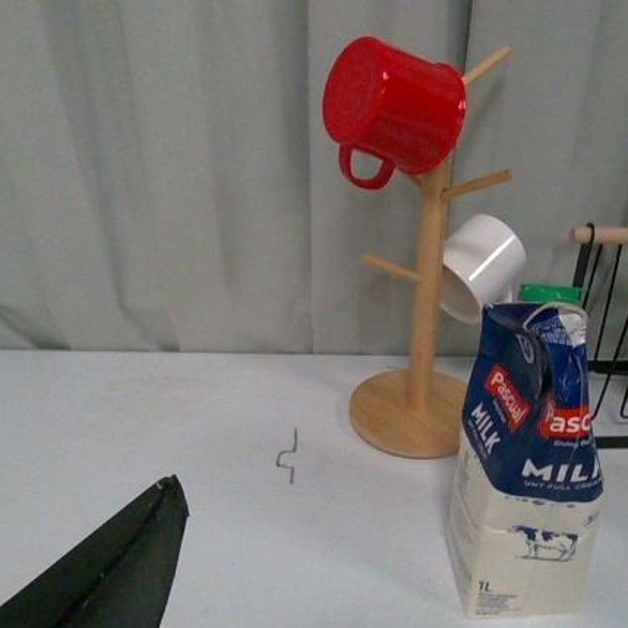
measured fingertip distance to the cup at pixel 394,106: 30 cm
